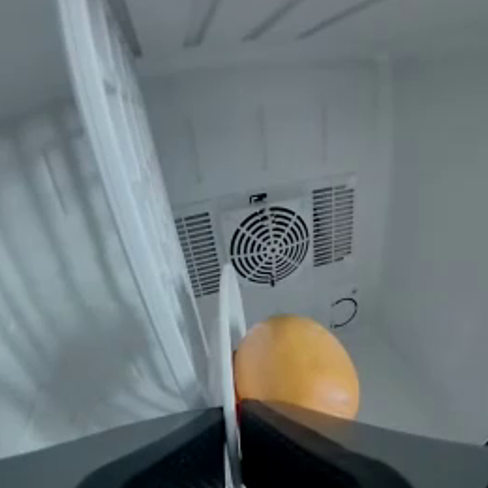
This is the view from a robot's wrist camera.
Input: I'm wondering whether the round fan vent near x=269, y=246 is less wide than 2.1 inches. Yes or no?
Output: no
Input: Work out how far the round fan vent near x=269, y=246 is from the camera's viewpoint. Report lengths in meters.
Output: Maybe 0.261 meters.
